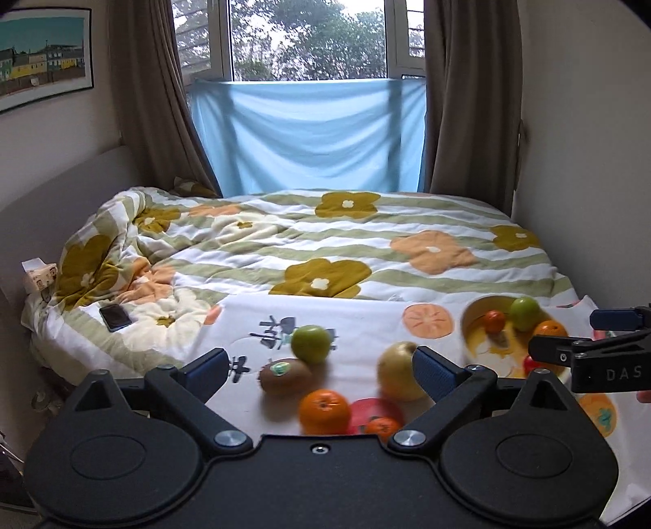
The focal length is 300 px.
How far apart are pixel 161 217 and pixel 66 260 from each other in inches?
18.92

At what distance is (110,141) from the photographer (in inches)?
48.51

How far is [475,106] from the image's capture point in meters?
1.134

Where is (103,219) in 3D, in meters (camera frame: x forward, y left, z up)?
(0.826, 0.738, 0.214)

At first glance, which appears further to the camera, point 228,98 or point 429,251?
point 228,98

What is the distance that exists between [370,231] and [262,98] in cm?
98.2

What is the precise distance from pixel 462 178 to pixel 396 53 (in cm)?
75.0

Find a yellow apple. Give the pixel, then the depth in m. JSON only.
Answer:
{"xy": [399, 370], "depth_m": 0.316}

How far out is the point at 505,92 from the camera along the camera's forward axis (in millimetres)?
1071

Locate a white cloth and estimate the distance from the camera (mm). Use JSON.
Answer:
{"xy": [358, 326], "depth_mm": 445}

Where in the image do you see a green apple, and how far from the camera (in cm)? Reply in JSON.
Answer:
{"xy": [310, 344], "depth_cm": 37.1}

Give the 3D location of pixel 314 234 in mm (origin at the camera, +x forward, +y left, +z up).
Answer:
(1087, 22, 173)

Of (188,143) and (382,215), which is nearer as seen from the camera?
(382,215)

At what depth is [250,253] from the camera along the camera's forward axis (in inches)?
39.50

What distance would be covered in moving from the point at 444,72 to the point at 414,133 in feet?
1.328

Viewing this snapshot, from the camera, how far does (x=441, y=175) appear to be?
140.1 centimetres

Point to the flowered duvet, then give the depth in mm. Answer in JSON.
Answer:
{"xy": [366, 252], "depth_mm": 941}

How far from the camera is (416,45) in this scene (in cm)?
115.7

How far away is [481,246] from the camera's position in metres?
0.963

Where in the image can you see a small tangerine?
(381, 427)

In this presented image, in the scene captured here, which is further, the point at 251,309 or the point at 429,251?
the point at 429,251

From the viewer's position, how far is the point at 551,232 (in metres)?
1.026

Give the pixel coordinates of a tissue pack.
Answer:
(39, 277)
